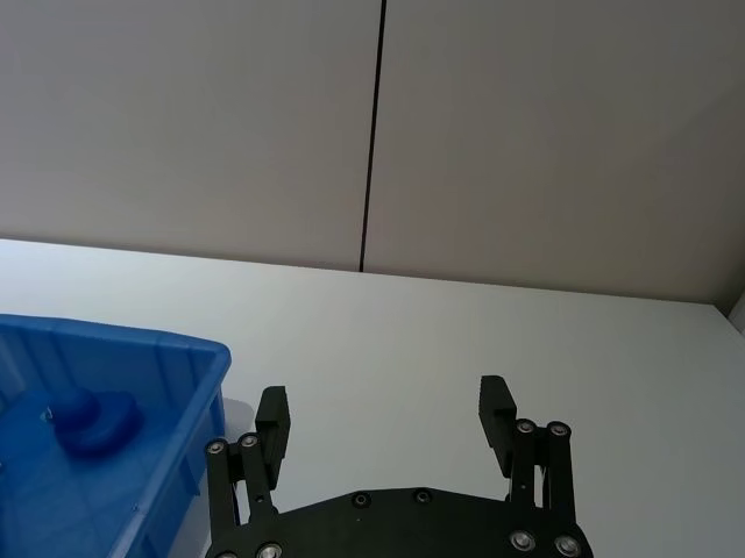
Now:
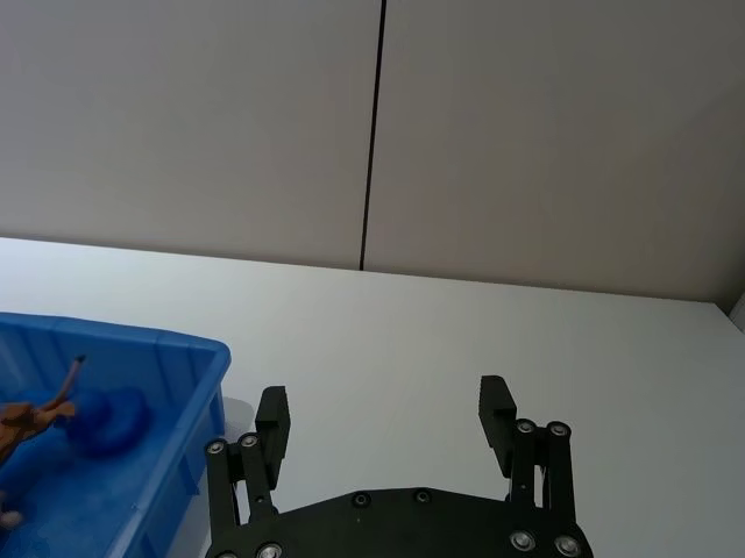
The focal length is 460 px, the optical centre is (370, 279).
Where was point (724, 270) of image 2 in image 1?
[723, 271]
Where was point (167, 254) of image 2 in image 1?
[167, 255]
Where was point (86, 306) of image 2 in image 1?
[86, 307]
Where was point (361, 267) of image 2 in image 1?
[361, 269]
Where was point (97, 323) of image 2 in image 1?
[97, 325]
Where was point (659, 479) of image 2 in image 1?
[658, 480]
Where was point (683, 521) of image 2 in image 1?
[682, 522]
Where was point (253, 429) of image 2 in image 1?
[253, 429]
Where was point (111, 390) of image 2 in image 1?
[111, 391]
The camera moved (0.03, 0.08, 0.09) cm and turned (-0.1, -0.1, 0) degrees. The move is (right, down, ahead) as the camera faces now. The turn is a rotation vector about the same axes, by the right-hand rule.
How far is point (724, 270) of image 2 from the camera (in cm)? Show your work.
In image 1: (723, 271)
Lens distortion: small
Corrected for the turn = (723, 271) rotated by (0.1, 0.1, 0) degrees = (724, 270)
Parallax in x = 724 - 724 = 0 px, too small to triangulate
Depth ~ 49.9 cm
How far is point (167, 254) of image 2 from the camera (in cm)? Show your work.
In image 1: (167, 255)
Lens distortion: small
Corrected for the turn = (167, 255) rotated by (0.1, 0.1, 0) degrees = (168, 254)
Parallax in x = 168 - 167 = 1 px, too small to triangulate
Depth ~ 52.5 cm
